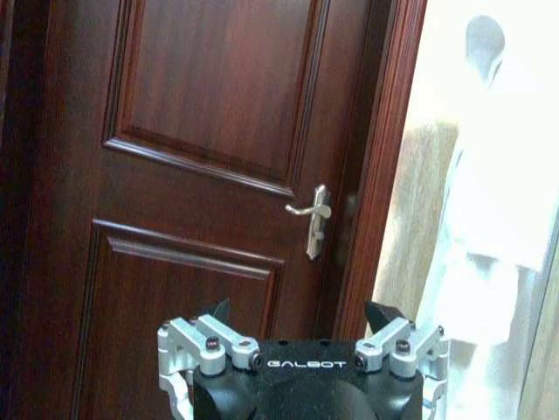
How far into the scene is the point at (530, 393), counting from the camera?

around 81.2 cm

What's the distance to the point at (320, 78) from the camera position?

around 71.9 cm

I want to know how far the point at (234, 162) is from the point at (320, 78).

around 27.0 cm

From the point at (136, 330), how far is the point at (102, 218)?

around 21.1 cm

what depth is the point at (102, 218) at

around 62.8 cm

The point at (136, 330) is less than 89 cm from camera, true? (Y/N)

Y

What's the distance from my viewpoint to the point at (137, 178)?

around 63.8 cm

